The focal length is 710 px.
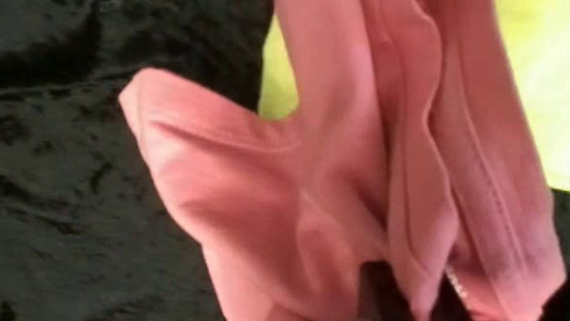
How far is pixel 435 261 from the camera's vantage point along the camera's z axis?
157 millimetres

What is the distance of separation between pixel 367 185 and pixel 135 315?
1.007 feet

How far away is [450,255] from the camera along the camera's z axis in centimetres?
17.0

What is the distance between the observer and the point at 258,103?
36.6 cm

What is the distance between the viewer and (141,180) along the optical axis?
15.48 inches

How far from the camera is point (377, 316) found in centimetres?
13.8

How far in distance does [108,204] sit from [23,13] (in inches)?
4.48

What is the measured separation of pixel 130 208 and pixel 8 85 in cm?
9.3

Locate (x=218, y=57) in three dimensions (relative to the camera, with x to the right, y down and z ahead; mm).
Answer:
(-33, -51, 357)

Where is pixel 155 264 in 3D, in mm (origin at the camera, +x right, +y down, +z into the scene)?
(-79, 63, 424)

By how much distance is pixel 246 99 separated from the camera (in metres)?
0.367

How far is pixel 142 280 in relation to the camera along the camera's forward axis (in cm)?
43.0

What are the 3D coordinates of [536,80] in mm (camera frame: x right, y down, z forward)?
(116, -36, 332)

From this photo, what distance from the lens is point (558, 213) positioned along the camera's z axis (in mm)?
400

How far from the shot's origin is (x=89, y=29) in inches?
13.81
